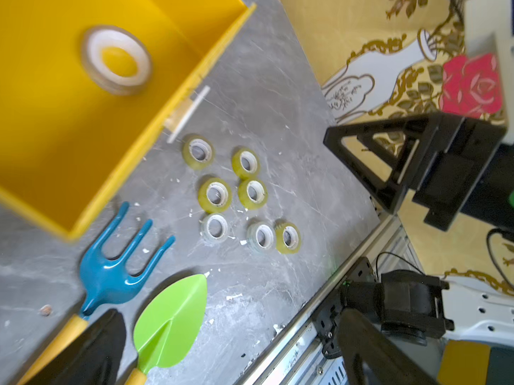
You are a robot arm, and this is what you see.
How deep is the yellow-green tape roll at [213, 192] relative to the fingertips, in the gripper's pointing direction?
About 26.3 centimeters, forward only.
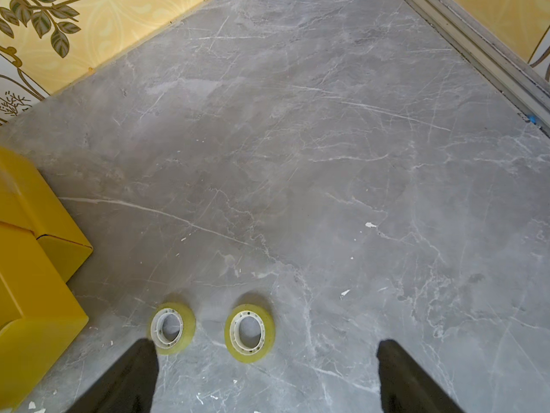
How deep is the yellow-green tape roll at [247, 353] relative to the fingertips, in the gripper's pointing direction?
About 11.4 centimeters, forward only.
